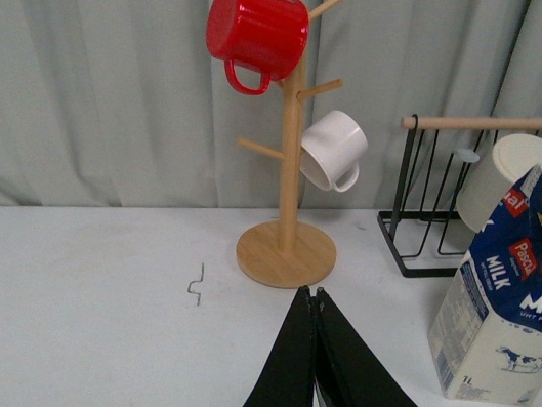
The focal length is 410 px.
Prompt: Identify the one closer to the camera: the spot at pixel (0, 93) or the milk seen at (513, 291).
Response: Comparing the spot at pixel (0, 93) and the milk seen at (513, 291), the smaller distance from the camera belongs to the milk seen at (513, 291).

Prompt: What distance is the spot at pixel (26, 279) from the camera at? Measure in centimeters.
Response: The range from the camera to the spot at pixel (26, 279) is 47.4 cm.

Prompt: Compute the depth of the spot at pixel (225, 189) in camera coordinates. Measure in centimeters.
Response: The spot at pixel (225, 189) appears at a camera distance of 58.9 cm.

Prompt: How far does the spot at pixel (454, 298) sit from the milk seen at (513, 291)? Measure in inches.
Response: The Euclidean distance from the milk seen at (513, 291) to the spot at pixel (454, 298) measures 3.0 in.

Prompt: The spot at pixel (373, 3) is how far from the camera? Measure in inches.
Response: The depth of the spot at pixel (373, 3) is 17.2 in.

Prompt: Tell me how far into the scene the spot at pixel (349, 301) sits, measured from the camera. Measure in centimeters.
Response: The spot at pixel (349, 301) appears at a camera distance of 45.9 cm.

